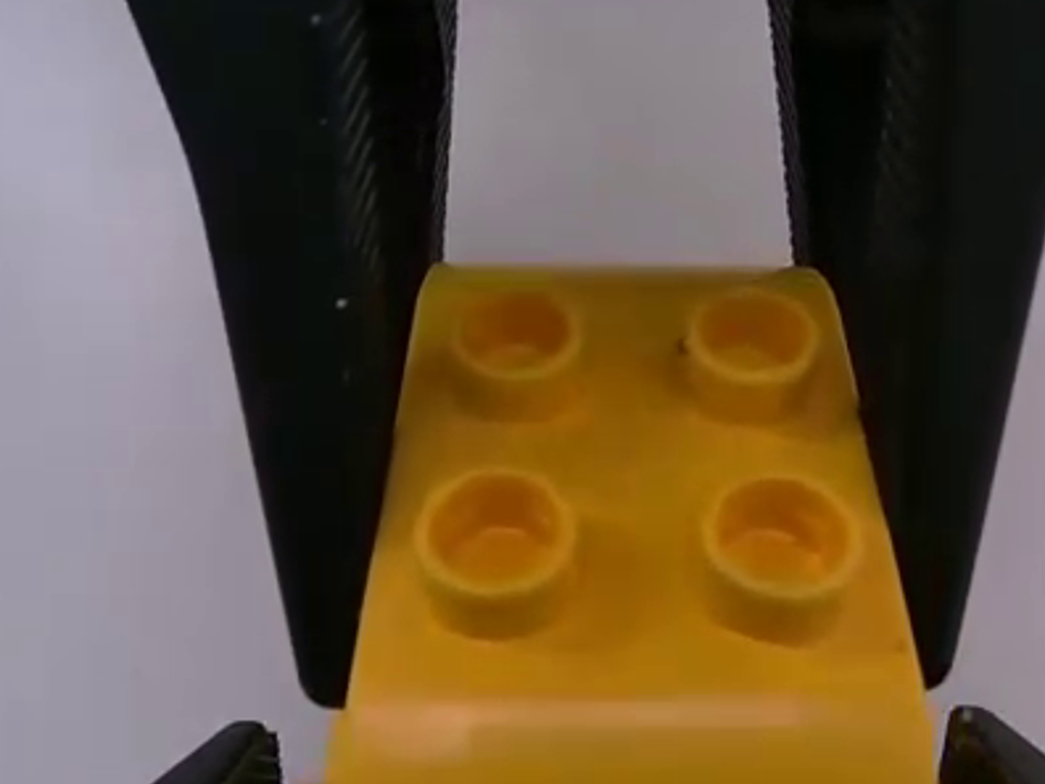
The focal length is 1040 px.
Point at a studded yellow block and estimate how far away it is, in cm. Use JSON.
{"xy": [632, 772], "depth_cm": 5.6}
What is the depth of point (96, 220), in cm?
17.5
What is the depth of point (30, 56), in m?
0.21
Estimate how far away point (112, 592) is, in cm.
12.7
